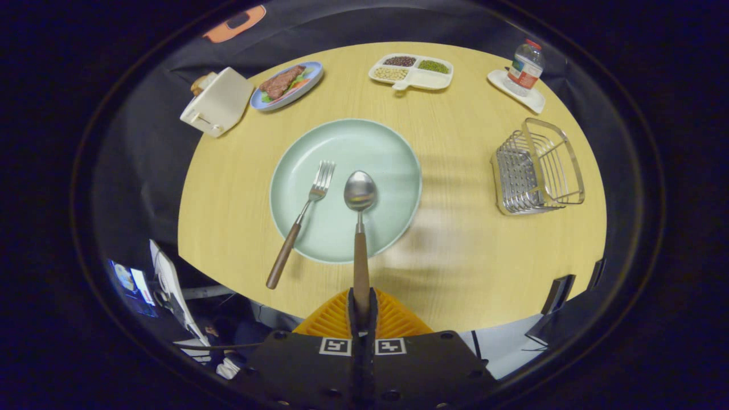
Q1. Can you tell how far the surface at (307, 103) is from the camera? No need to be exact.
A1. The distance between the camera and the surface at (307, 103) comes out to 0.29 meters.

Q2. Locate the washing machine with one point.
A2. I can't find the washing machine in this picture.

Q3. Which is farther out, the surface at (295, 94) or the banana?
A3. I can't see the banana here.

Q4. At which pixel can you see the spoon, and how far away, in m?
A4. (360, 228), 0.18 meters

Q5. Depth estimate for the green plate, please. No need to be exact.
A5. Seen from the camera, the green plate lies at a depth of 0.22 meters.

